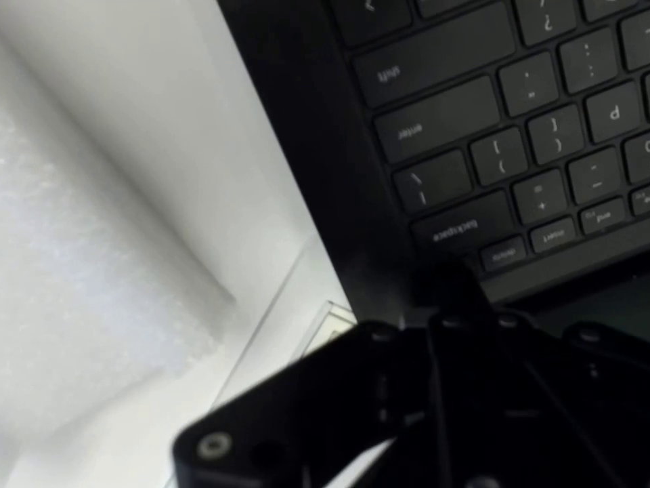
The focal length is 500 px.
Input: Along the viewing direction, how far away is the spot at (330, 261)? No need to be exact. Spell it out.
Output: One hundred sixty-five millimetres.
Input: Could you estimate how far the backspace key is from the camera? No need to be exact. Spell it out.
Output: One hundred sixty-one millimetres.
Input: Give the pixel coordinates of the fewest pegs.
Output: Not in the image.
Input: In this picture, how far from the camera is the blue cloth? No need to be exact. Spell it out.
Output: No blue cloth visible.
Input: How far does the spot at (259, 310) sit from the delete key seen at (502, 253)? No need to be exact. Spell it out.
Output: Eighty-nine millimetres.
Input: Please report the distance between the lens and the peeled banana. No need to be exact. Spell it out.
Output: Not in the image.
